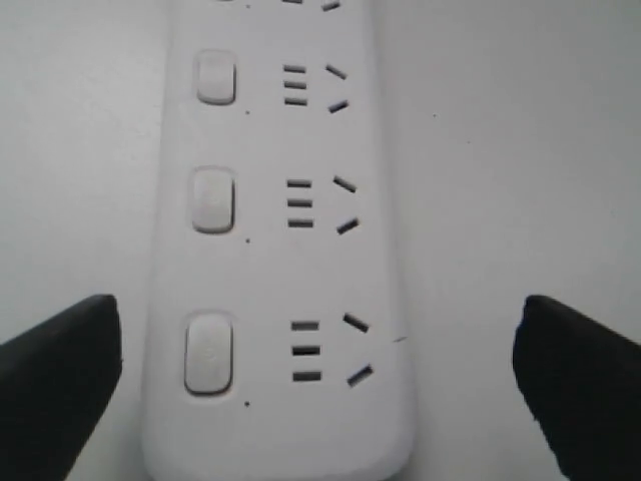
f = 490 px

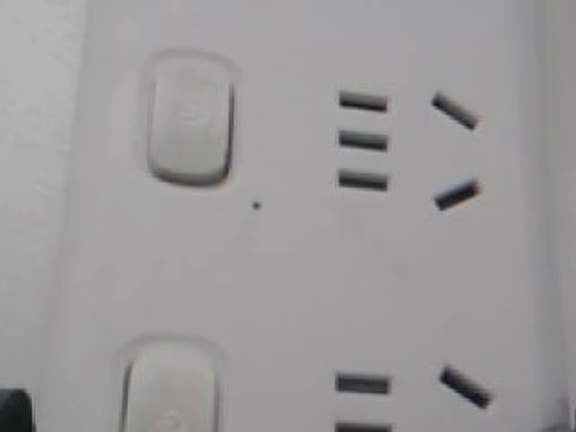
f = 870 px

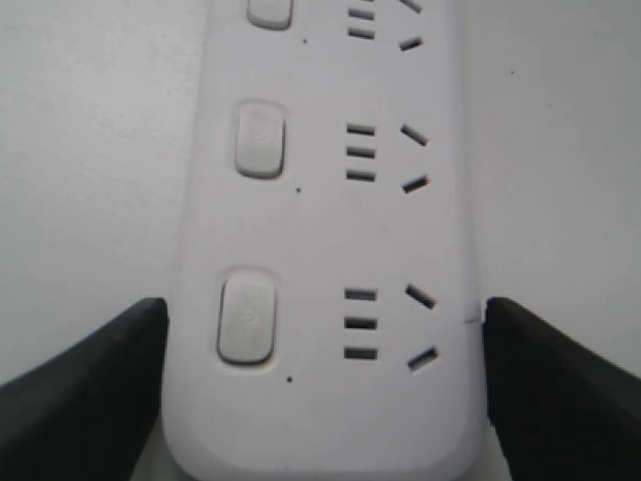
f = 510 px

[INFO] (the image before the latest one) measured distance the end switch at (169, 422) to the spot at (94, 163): 1.4 inches
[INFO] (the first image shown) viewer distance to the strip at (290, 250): 5.5 inches
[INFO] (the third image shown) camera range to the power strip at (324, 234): 4.6 inches
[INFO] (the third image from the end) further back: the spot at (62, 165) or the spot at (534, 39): the spot at (534, 39)
